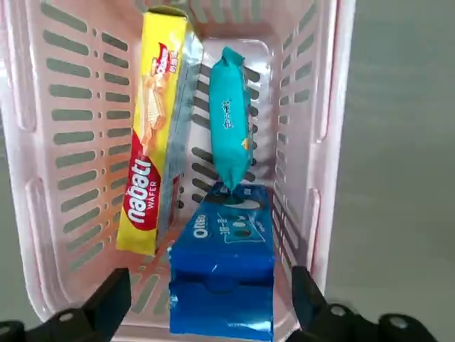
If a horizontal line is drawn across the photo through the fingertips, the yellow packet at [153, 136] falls above it.
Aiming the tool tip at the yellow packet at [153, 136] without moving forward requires 5.0 centimetres left and 7.5 centimetres up.
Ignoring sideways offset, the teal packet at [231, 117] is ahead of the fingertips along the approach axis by 11.4 centimetres.
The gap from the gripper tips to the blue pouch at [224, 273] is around 0.8 centimetres.
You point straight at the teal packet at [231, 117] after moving 1.1 centimetres right and 9.3 centimetres up.
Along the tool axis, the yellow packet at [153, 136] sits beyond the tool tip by 6.7 centimetres.
